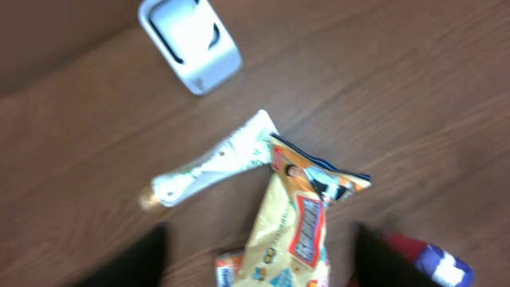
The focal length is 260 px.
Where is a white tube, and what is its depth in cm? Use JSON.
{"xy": [241, 152], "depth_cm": 35.5}
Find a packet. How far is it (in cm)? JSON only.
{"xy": [285, 261], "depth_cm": 33.2}
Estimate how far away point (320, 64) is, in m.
0.403
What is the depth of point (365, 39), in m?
0.403
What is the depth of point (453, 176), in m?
0.371
